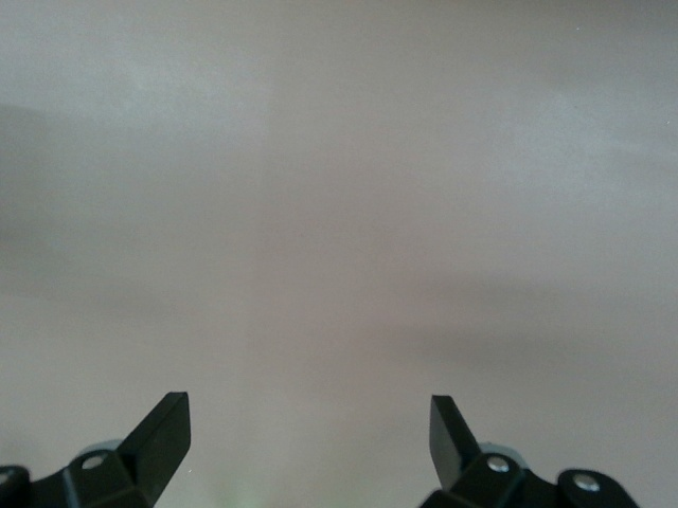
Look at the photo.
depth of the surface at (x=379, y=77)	51.1 centimeters
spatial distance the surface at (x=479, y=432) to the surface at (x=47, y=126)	73.4 centimeters
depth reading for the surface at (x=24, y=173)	53.1 centimeters
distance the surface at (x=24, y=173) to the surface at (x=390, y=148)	47.8 centimeters
